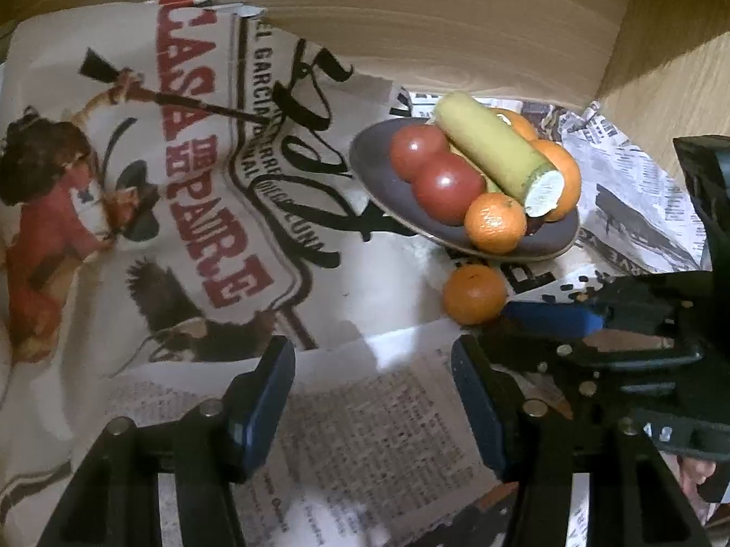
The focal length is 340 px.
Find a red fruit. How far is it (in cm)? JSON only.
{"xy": [448, 182], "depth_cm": 19.5}
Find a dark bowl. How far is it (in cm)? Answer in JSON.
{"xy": [369, 150], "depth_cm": 25.9}
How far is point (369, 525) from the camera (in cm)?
9.5
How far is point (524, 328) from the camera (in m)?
0.170
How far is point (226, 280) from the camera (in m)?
0.175
